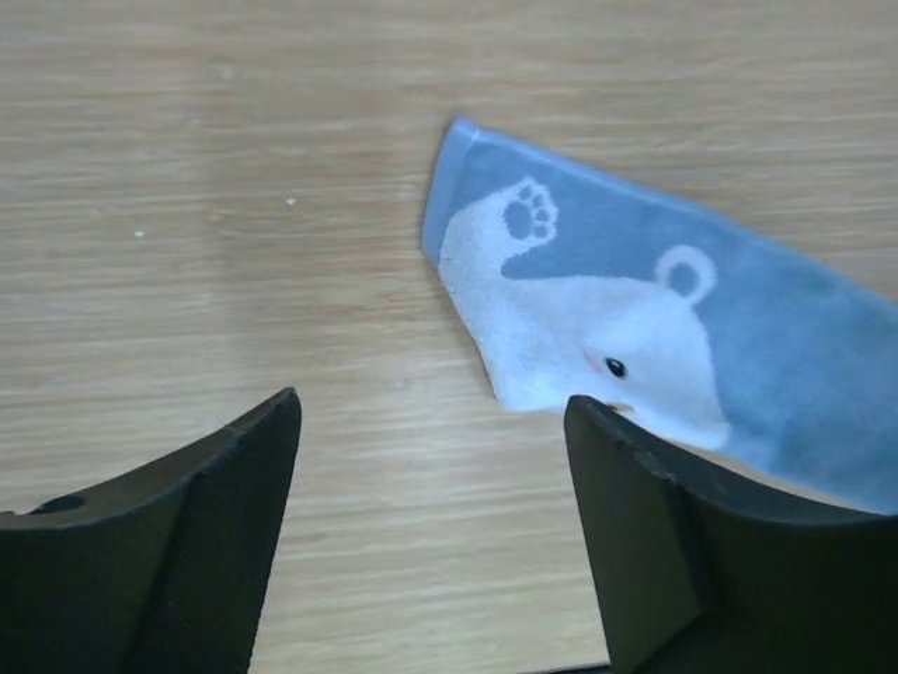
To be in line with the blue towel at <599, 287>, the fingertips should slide 9.2 cm right.
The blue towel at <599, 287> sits 32.1 cm from the camera.
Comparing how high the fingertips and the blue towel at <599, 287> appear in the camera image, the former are lower.
